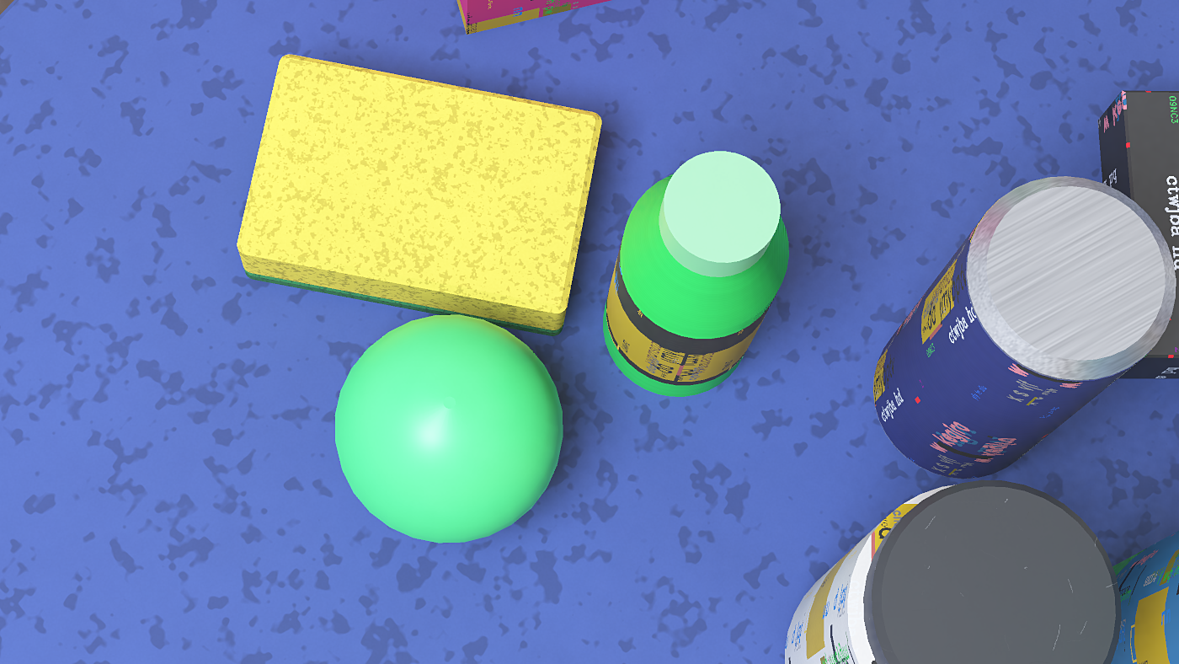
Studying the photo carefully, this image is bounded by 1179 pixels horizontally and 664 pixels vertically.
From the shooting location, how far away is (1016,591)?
53.2cm

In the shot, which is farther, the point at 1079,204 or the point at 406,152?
the point at 406,152

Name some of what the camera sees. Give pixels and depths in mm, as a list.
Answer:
- sponge (418,195): 656 mm
- ball (449,429): 602 mm

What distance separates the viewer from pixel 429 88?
66.5cm

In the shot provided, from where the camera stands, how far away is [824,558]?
2.182 ft

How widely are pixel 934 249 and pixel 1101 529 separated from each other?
100mm

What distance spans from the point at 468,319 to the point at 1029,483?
0.181 meters

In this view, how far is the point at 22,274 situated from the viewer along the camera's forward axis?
672 mm

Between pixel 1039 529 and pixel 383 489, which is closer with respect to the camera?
pixel 1039 529

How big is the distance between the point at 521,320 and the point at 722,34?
0.118 meters

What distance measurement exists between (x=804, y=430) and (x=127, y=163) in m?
0.223

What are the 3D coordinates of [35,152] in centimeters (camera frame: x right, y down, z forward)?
(-17.0, -5.5, 68.2)

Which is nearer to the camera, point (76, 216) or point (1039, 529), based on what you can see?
point (1039, 529)

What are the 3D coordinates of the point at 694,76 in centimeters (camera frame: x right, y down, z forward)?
(3.3, -8.1, 70.2)

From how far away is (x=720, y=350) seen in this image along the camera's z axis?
624mm

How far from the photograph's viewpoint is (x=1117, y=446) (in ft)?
2.230

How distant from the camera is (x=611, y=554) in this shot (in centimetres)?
66.1

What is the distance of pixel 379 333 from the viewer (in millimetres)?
674
